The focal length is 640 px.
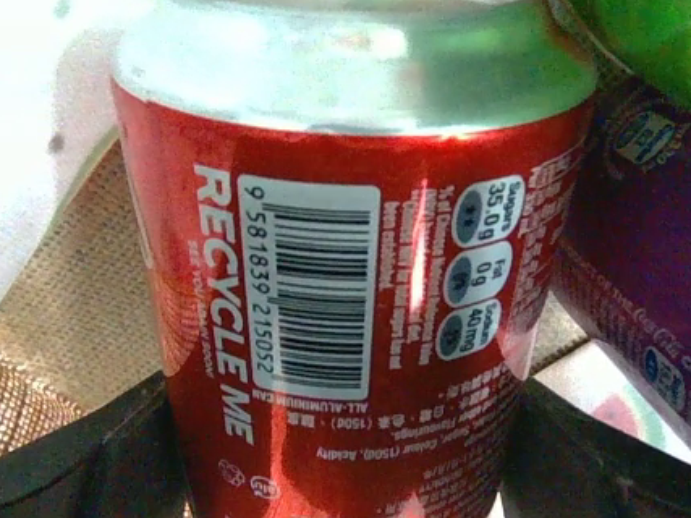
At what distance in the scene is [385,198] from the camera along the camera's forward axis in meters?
0.075

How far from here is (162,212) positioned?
84mm

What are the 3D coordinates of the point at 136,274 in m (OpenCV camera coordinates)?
(-0.050, 0.004, 0.152)

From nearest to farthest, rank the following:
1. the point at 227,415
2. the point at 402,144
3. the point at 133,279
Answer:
1. the point at 402,144
2. the point at 227,415
3. the point at 133,279

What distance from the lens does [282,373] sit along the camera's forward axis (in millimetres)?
88

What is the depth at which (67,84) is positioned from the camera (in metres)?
0.125

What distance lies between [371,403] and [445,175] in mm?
34

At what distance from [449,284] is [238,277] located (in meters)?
0.027

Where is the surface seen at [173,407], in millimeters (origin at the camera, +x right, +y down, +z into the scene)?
(-30, 26, 109)

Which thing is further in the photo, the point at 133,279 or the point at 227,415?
the point at 133,279

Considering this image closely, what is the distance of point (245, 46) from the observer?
0.075 metres

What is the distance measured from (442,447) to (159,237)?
0.052 metres

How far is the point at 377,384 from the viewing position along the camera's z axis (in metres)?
0.087

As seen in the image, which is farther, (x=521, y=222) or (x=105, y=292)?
(x=105, y=292)

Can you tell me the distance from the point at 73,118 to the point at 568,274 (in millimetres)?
104

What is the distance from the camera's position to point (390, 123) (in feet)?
0.237

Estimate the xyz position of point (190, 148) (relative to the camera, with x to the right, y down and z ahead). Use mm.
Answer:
(-18, -13, 76)

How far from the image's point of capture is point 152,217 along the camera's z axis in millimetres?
87

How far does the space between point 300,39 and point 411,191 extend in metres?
0.022

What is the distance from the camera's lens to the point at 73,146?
133 mm

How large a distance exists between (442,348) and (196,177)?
40 millimetres

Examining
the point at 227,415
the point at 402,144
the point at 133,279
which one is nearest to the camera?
the point at 402,144

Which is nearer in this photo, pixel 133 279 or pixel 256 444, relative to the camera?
pixel 256 444
